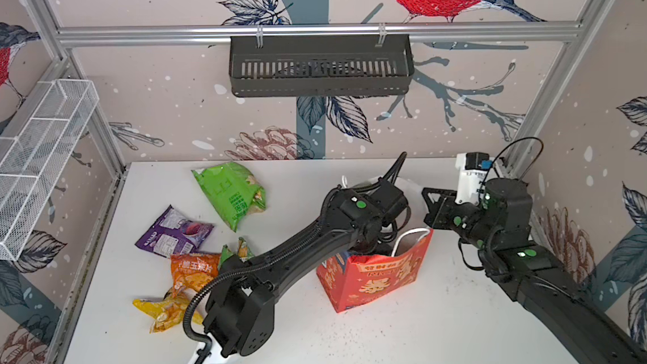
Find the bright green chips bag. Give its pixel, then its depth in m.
(237, 193), 1.064 m
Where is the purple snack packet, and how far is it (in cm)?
(171, 235), 102.0 cm
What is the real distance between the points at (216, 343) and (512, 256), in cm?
44.0
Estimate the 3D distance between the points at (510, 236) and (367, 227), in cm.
21.1
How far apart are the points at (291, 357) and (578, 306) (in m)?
0.542
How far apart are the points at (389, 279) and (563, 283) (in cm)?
31.1
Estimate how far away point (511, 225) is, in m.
0.607
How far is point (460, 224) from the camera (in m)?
0.697
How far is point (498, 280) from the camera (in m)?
0.595
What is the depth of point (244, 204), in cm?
105.0
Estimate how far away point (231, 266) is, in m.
0.575
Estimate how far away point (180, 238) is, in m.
1.009
